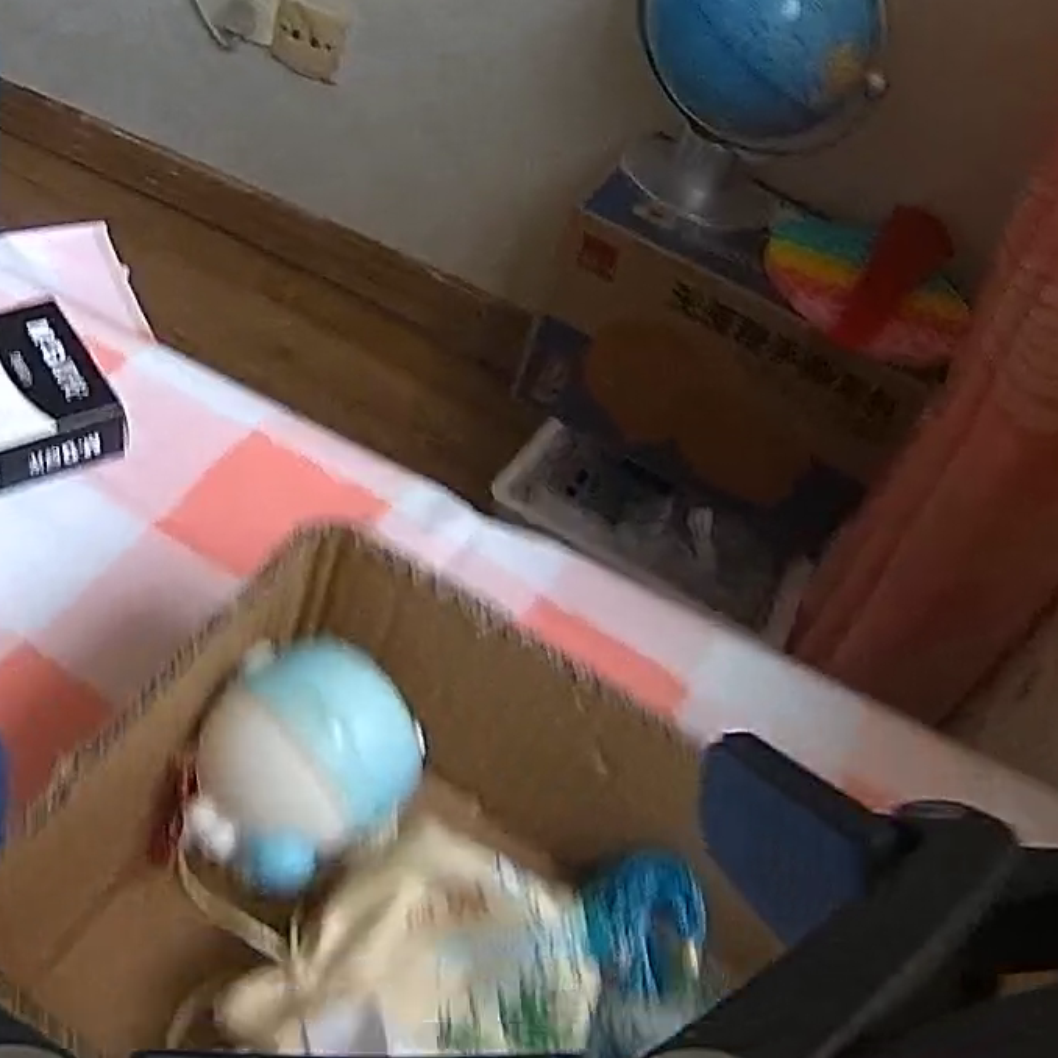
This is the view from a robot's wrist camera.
Width across the blue-and-white plush toy at (306, 763), please. Report lengths in m. Tell me briefly. It measures about 0.045 m.
What's the camera depth reading for the cardboard box at (662, 348), in m? Tell me briefly. 0.945 m or so.
Tell me the distance from the camera to the blue-and-white plush toy at (306, 763). Report lengths in m. Tell me briefly. The blue-and-white plush toy at (306, 763) sits about 0.238 m away.
